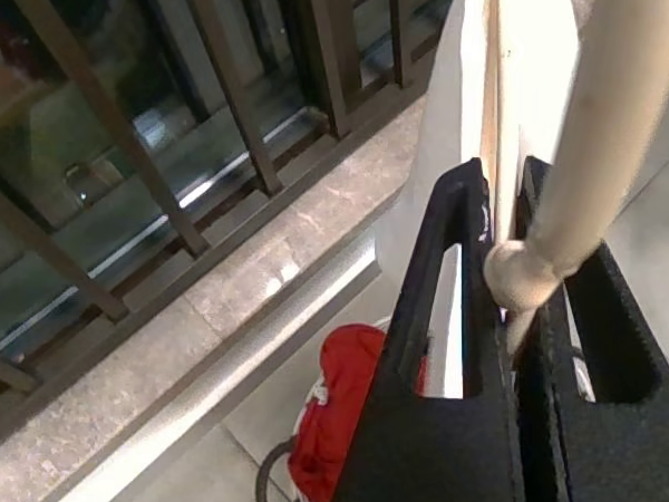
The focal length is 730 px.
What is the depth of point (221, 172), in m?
1.017
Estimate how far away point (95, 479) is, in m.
1.035
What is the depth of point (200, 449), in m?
1.163
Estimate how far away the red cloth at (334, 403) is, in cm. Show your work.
Real size ≈ 20.6 cm
Opposite edges: (306, 496), (359, 324)
Apparent size = √((359 - 306)² + (496 - 324)²) = 180 px
Depth = focal length · real size / apparent size = 730 · 20.6 / 180 = 83.5 cm
